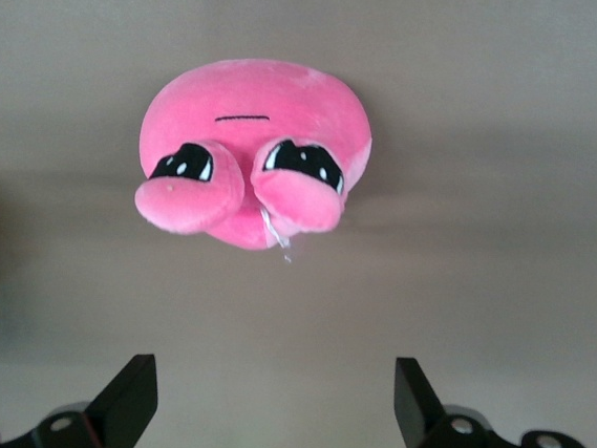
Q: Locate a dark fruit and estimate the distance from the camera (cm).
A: not in view
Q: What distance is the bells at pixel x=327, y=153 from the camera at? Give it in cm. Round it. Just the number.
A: not visible
Q: Locate the toy with one point.
A: x=253, y=145
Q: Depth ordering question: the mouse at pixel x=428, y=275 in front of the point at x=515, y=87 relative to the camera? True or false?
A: not found
